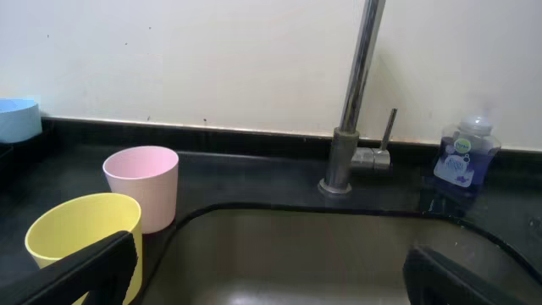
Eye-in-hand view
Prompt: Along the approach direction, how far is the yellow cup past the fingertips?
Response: Approximately 4.7 inches

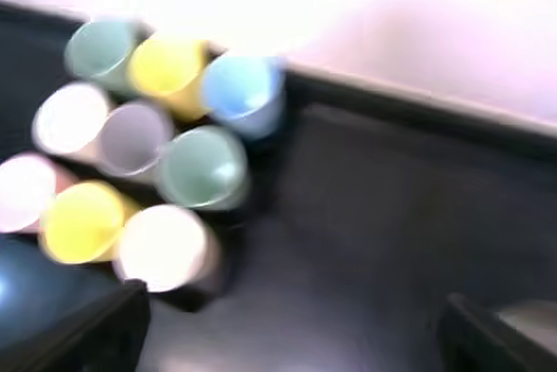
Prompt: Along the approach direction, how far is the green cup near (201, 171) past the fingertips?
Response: Approximately 9.3 inches

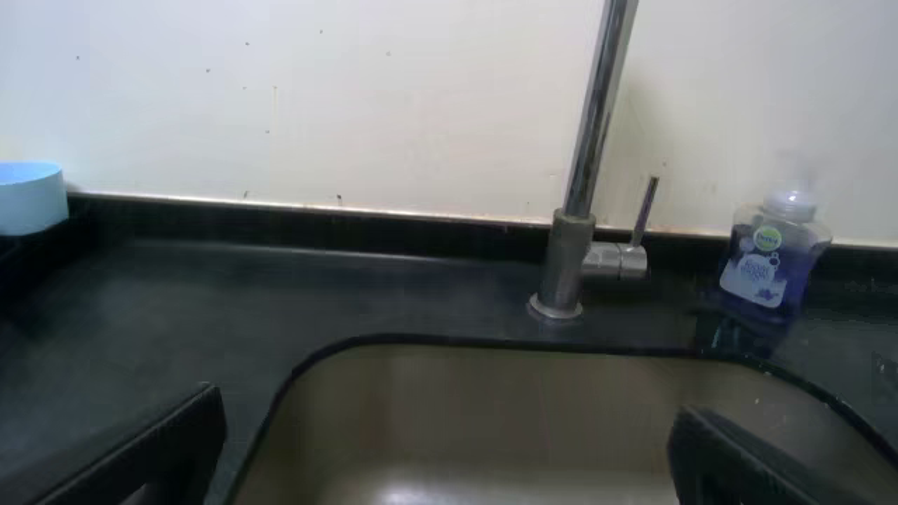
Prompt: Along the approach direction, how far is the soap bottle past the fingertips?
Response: Approximately 12.4 inches

